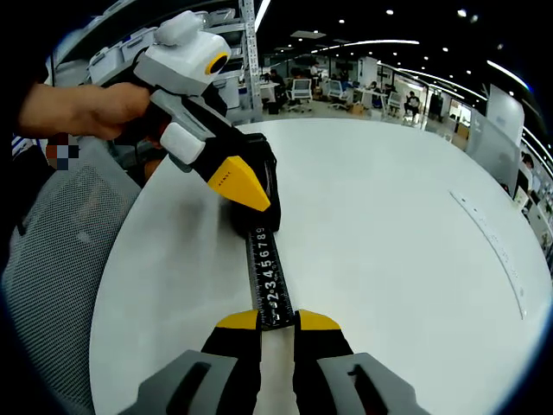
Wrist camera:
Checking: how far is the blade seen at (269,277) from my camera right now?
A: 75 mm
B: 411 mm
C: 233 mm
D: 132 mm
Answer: D
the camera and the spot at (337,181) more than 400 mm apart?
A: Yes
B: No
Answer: B
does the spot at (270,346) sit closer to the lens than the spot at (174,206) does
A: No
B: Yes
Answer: B
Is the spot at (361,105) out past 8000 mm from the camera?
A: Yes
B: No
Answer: B
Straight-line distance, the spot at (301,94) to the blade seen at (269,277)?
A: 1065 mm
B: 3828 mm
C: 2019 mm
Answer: B
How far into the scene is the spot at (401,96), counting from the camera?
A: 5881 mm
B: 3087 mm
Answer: B
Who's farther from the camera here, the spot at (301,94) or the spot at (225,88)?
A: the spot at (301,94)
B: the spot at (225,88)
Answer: A
